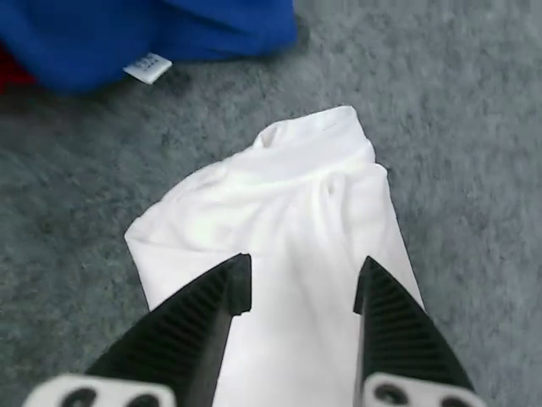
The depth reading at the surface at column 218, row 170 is 18.5 centimeters.
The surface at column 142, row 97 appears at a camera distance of 18.1 centimeters.
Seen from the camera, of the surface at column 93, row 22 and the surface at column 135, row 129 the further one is the surface at column 135, row 129.
